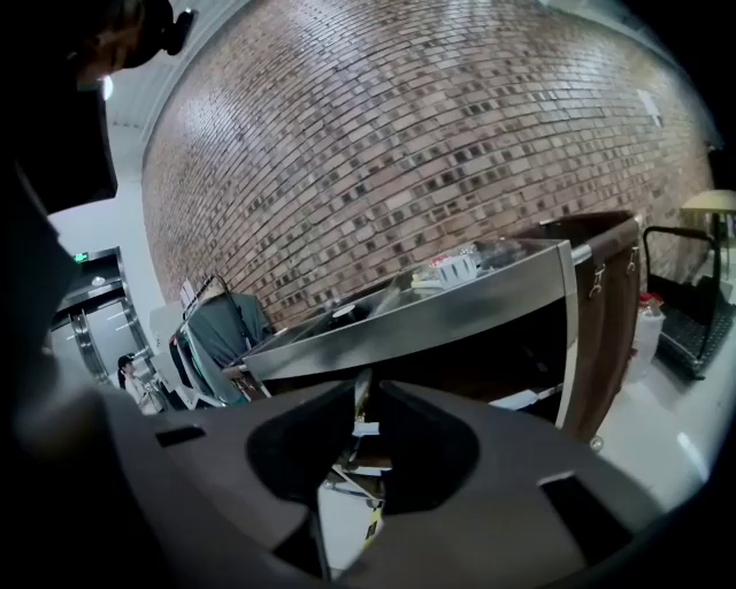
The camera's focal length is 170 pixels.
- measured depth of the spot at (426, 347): 24.6 centimetres.
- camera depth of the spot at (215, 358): 68.3 centimetres.
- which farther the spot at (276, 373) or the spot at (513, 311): The spot at (276, 373).
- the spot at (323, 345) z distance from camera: 30.3 centimetres.
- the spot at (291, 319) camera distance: 95.5 centimetres.
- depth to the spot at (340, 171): 65.3 centimetres.
